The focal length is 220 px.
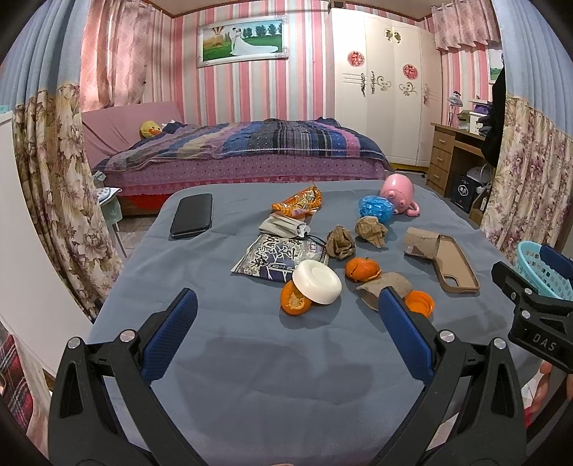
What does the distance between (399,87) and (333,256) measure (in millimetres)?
2867

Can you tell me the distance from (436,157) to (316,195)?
7.412 ft

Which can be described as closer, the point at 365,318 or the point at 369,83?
the point at 365,318

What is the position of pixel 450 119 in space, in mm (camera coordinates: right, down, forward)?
(2021, -1333, 1908)

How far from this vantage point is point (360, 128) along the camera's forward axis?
2402 millimetres

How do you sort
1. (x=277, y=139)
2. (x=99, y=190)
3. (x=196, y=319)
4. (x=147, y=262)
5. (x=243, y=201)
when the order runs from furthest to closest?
(x=277, y=139)
(x=99, y=190)
(x=243, y=201)
(x=147, y=262)
(x=196, y=319)

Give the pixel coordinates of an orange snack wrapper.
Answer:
(297, 204)

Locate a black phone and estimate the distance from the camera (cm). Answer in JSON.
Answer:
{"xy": [192, 219], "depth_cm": 39.9}

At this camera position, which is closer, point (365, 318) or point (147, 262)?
point (365, 318)

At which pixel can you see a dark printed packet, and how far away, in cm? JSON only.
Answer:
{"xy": [279, 256], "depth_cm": 30.7}

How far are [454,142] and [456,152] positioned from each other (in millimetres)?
99

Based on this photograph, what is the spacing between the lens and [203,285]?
0.891ft

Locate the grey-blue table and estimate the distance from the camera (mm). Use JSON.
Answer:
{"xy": [251, 376], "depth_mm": 170}

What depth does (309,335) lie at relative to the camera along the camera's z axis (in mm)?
211

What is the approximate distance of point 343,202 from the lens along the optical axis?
48.3cm

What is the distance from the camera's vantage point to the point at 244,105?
2.802 meters

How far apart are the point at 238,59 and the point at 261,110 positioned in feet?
2.911

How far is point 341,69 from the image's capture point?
2040 mm

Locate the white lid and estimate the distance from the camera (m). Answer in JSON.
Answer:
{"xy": [317, 281], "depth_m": 0.241}

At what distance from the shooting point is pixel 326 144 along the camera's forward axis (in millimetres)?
1242

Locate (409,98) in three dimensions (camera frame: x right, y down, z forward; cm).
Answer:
(157.5, -165.0, 214.6)

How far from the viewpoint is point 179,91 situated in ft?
8.548
